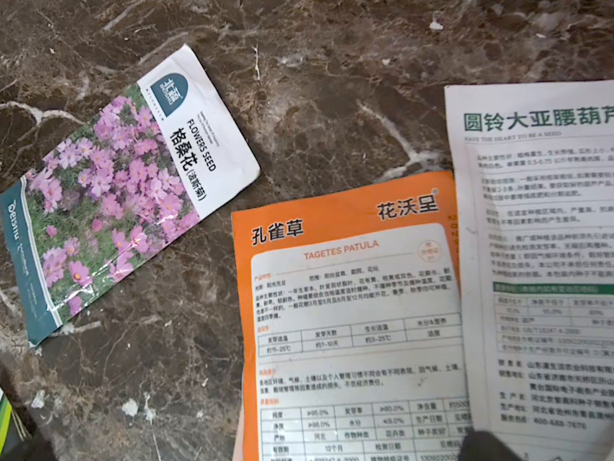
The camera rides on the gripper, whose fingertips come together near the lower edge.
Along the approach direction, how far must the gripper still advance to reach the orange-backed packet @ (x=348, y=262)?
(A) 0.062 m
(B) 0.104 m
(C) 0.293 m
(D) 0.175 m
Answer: B
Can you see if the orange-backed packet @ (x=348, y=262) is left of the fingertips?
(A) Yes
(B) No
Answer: B
